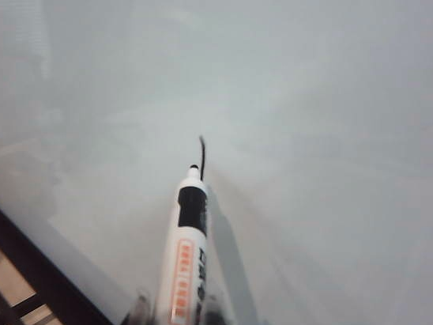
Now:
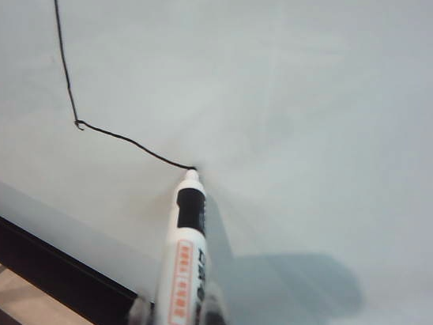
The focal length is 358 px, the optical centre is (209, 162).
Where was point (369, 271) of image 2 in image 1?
out of view
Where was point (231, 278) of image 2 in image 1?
out of view
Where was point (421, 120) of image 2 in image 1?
out of view
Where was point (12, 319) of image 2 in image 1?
out of view
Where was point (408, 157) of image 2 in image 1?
out of view
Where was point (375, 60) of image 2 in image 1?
out of view
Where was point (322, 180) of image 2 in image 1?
out of view
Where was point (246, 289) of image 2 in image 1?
out of view
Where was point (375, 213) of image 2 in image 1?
out of view
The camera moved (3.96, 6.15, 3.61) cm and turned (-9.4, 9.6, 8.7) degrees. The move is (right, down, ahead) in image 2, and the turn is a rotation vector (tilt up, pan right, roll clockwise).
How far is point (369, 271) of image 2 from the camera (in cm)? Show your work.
Same point in image 1: out of view, so can't triangulate
Estimated depth ≈ 16.1 cm
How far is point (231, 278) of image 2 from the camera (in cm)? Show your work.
Same point in image 1: out of view, so can't triangulate
Estimated depth ≈ 21.8 cm
